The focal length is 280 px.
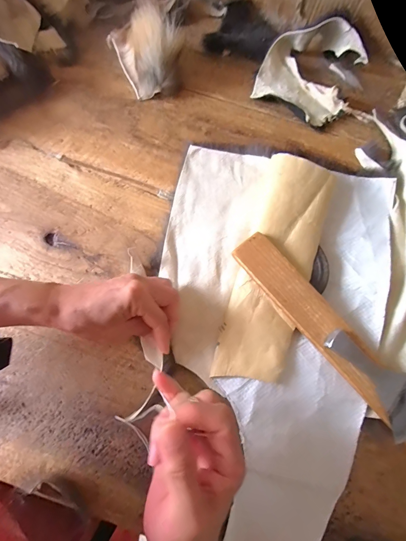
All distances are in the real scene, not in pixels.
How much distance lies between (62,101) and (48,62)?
6.7 cm

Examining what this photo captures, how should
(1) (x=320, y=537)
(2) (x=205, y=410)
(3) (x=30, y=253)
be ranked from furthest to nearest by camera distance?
(3) (x=30, y=253)
(1) (x=320, y=537)
(2) (x=205, y=410)

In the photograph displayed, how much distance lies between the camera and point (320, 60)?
43.6 cm

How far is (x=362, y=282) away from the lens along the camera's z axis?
0.351m

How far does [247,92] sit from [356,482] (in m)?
0.526

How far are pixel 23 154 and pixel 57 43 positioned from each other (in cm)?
18.0

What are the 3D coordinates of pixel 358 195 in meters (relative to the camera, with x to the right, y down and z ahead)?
(0.207, -0.100, 0.377)

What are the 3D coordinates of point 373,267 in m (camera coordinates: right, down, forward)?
(0.214, -0.004, 0.354)

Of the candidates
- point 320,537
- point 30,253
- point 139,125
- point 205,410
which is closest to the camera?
point 205,410

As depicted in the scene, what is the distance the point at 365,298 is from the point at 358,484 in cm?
21.0

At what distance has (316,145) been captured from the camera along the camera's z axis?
16.03 inches

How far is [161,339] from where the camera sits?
311 millimetres

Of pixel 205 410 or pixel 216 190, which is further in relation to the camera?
pixel 216 190

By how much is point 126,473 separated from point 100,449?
1.55 inches

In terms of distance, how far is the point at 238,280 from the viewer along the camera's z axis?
1.141 ft

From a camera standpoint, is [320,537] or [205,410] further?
[320,537]

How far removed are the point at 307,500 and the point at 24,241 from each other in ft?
1.473

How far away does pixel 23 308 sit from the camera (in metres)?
0.260

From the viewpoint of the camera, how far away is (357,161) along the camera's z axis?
0.399 m

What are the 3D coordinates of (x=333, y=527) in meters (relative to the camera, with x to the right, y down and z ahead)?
(0.141, 0.277, 0.305)

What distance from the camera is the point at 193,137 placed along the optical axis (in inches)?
16.03

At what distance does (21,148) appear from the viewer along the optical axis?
1.294 ft
